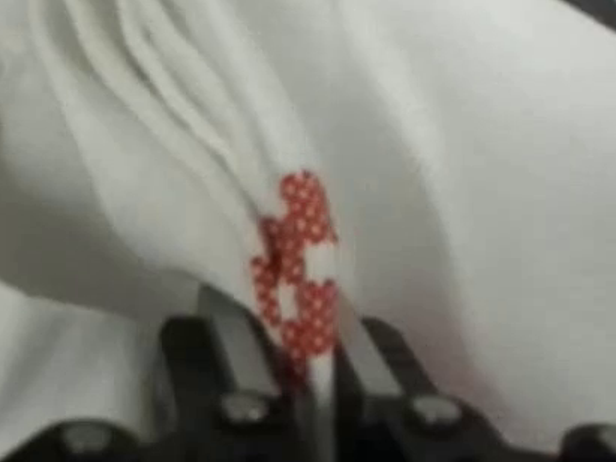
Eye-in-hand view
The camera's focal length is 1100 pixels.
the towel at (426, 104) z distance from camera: 16 cm
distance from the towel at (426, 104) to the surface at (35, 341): 7 cm
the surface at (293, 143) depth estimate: 16 cm
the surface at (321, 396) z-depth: 15 cm
